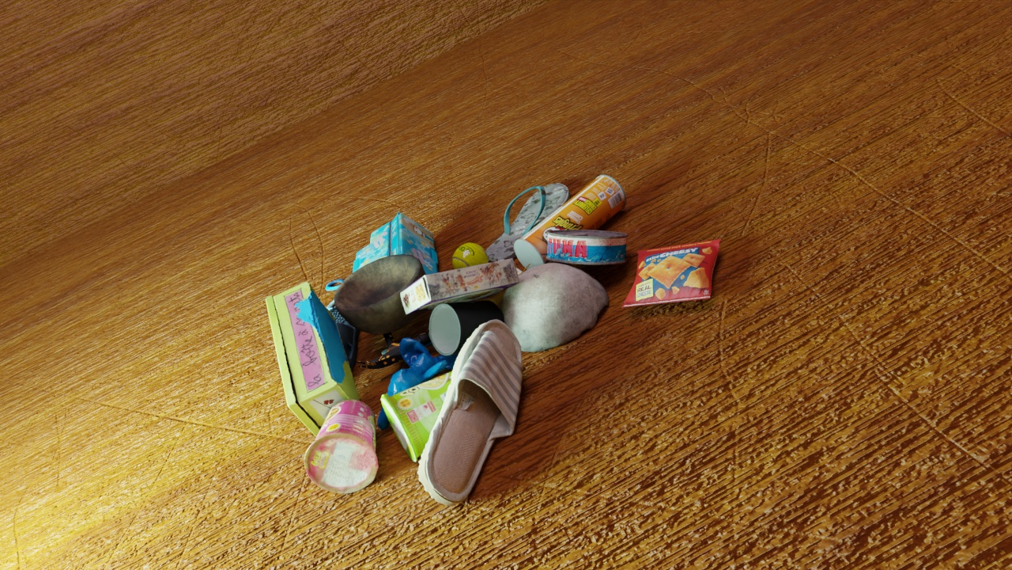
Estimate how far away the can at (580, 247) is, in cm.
117.3
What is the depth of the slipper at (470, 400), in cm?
94.5
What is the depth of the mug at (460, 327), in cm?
111.9
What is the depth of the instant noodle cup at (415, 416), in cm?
99.3
